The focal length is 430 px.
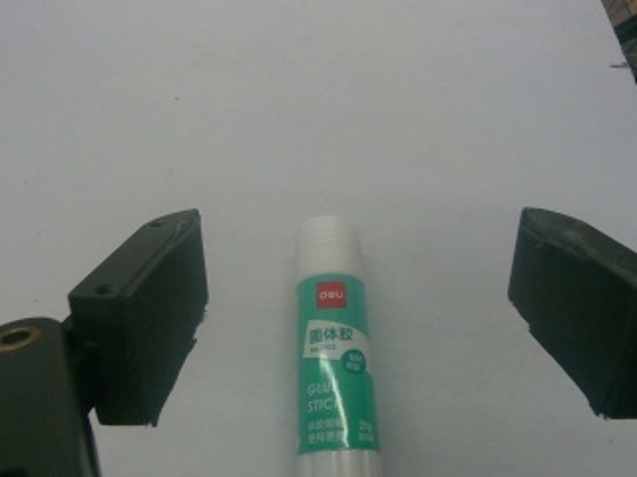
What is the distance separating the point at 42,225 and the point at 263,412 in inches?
5.55

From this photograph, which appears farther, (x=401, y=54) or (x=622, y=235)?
(x=401, y=54)

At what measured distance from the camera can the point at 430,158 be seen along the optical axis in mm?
218

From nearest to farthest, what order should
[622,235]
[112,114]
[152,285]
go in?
[152,285]
[622,235]
[112,114]

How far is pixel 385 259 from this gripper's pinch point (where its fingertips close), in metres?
0.077

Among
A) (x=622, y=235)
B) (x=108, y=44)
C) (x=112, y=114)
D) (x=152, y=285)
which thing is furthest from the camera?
(x=108, y=44)

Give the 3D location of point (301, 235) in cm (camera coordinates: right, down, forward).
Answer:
(-0.6, -0.1, 16.9)

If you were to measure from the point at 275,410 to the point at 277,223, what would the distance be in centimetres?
8.2

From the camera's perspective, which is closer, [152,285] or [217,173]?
[152,285]

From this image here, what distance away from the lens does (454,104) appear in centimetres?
24.0

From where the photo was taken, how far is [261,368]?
0.163 metres

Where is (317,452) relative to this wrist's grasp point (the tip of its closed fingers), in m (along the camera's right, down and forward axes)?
(-0.012, 0.054, 0.010)

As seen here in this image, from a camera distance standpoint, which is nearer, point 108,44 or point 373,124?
point 373,124

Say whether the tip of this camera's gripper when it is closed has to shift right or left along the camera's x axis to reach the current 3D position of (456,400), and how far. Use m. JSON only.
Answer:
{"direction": "right", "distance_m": 0.038}

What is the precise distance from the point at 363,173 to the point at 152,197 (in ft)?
0.342

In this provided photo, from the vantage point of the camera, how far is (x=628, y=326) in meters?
0.069

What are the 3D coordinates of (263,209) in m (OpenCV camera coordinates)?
(-0.026, -0.014, 0.205)

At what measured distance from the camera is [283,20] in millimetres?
296

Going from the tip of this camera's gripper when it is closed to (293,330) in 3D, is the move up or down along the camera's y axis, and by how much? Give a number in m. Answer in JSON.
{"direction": "down", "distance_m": 0.030}

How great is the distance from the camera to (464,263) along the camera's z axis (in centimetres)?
18.4

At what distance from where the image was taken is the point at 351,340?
139 mm

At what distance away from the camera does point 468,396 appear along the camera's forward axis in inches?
6.03

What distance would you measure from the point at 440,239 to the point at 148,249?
5.46 inches

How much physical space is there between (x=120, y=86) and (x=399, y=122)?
0.169m

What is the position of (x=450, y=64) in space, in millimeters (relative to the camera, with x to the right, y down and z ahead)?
(81, -106, 260)

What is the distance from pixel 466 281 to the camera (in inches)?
7.04

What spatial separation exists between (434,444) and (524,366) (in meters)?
0.045
